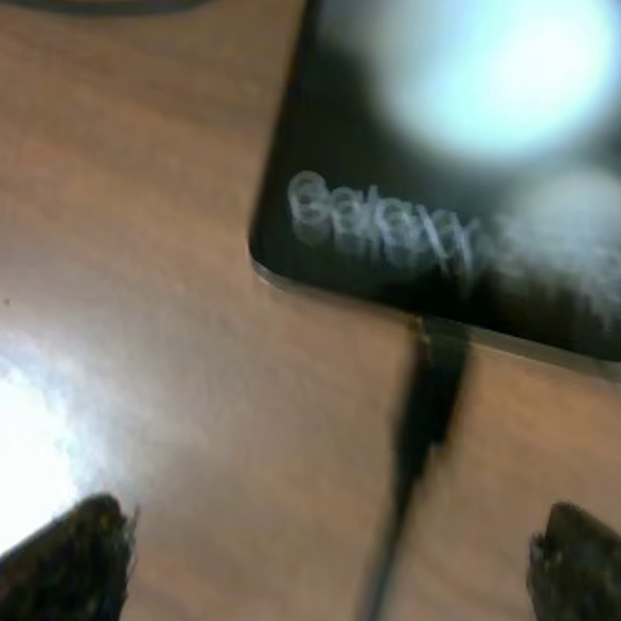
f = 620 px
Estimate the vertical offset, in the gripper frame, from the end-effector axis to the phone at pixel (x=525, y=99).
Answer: 0.060 meters up.
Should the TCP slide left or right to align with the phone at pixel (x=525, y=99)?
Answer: Right.
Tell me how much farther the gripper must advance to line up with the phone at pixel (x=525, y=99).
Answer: ~0.030 meters.
